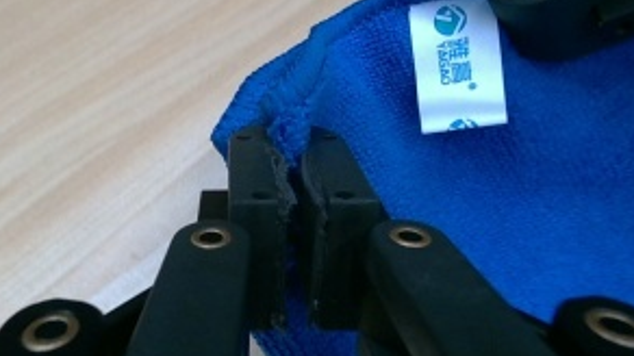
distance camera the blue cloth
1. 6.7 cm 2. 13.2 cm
2. 13.2 cm
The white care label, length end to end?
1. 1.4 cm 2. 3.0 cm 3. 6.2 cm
2. 3.0 cm
